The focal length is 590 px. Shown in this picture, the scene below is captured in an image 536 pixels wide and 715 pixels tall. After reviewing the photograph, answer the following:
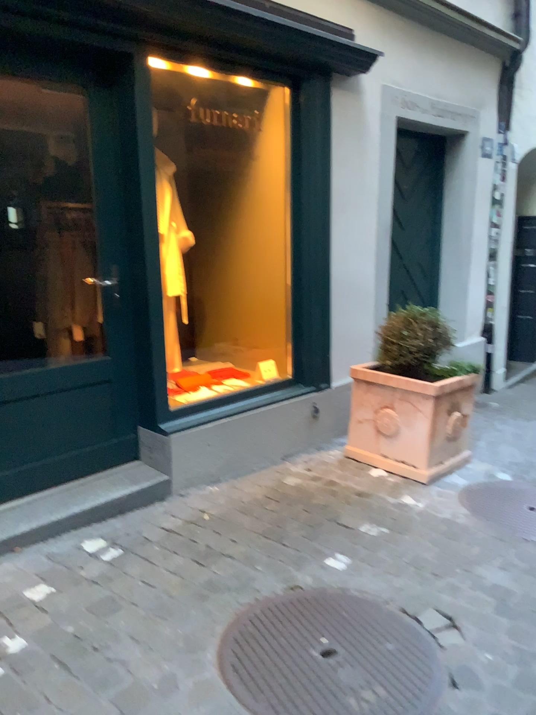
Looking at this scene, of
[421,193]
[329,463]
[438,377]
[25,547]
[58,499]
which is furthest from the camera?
[421,193]

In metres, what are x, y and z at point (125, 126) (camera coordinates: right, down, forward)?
(-0.67, -1.06, 2.80)

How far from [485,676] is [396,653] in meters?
0.27

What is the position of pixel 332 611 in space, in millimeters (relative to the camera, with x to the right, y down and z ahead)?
(230, 923, 2082)

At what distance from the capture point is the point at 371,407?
3445mm

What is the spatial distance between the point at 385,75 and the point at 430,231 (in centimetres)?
142

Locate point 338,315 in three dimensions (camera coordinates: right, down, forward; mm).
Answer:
(444, -213, 3699)

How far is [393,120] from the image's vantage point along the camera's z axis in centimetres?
398

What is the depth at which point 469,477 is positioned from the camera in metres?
3.36

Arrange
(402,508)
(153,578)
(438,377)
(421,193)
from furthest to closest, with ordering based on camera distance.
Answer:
(421,193) → (438,377) → (402,508) → (153,578)

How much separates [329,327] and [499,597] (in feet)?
6.07

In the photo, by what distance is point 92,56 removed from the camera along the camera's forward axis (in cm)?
254

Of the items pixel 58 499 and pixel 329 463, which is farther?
pixel 329 463

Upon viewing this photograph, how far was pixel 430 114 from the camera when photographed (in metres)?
4.21

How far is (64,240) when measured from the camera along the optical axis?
151 inches

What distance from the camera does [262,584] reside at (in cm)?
224

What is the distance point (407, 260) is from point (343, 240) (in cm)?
123

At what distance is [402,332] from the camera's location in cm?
334

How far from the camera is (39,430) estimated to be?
2695 mm

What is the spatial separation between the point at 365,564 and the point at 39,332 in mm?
2843

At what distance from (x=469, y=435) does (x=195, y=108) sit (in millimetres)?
2717

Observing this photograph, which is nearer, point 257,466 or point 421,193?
point 257,466

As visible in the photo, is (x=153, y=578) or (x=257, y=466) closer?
(x=153, y=578)
